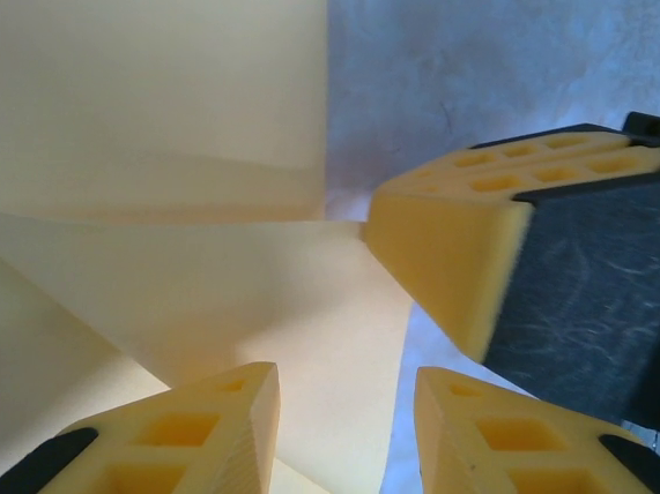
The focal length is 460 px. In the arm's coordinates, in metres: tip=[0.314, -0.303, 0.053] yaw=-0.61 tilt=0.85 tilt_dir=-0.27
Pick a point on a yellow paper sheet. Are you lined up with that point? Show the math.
Yellow paper sheet: at (199, 302)
Going straight down, the gripper lands at: (255, 337)
Offset right in the image ≈ -0.014 m
Offset up in the image ≈ 0.012 m
Image right, in the arm's axes = (cos(yaw), sin(yaw)) = (cos(-0.61), sin(-0.61)) = (0.820, -0.573)
Image up, in the arm's axes = (-sin(yaw), cos(yaw)) = (0.573, 0.820)
Move = offset right × image right + offset up × image up = -0.014 × (0.820, -0.573) + 0.012 × (0.573, 0.820) = (-0.005, 0.018) m
New position = tip + move = (0.314, -0.303) + (-0.005, 0.018) = (0.309, -0.285) m
Length of the move = √((-0.005)² + 0.018²) = 0.019 m
Lined up (within 0.02 m)? 0.019 < 0.02, so yes
